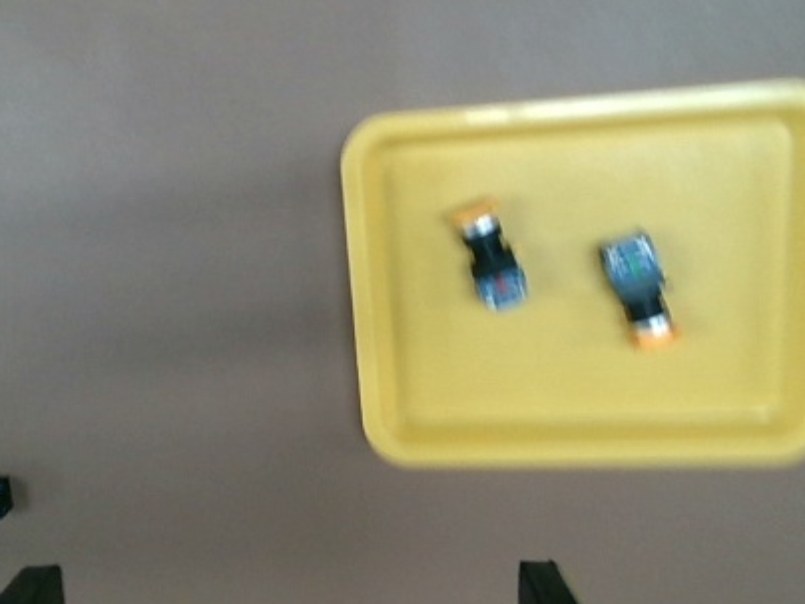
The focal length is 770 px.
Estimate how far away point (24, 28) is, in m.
0.598
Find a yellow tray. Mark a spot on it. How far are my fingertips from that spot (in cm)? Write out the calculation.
Where the fingertips would meet: at (292, 577), depth ≈ 16.4 cm
Yellow tray: at (730, 172), depth ≈ 53.5 cm
Ahead = object depth − fingertip depth = 53.5 − 16.4 = 37.1 cm
Right of the fingertips ≈ 28.1 cm
Down from the fingertips ≈ -14.6 cm
Distance = √(ahead² + right² + down²) = √(37.1² + 28.1² + (-14.6)²) = 48.8 cm
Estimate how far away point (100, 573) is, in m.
0.706
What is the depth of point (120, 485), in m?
0.680
